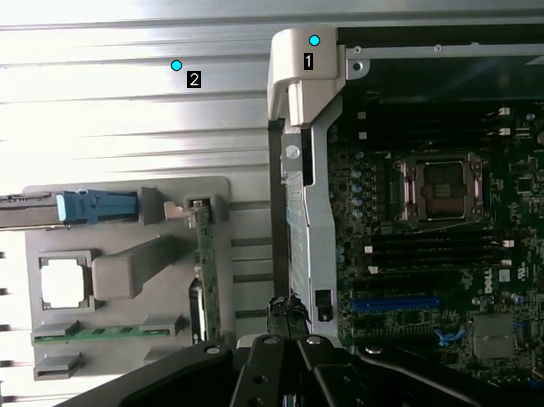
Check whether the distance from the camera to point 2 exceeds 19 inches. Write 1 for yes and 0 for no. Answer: 0
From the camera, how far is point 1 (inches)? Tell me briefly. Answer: Looking through the camera, point 1 is about 8.2 inches away.
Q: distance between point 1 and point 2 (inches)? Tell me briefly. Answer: The distance from point 1 to point 2 is 8.4 inches.
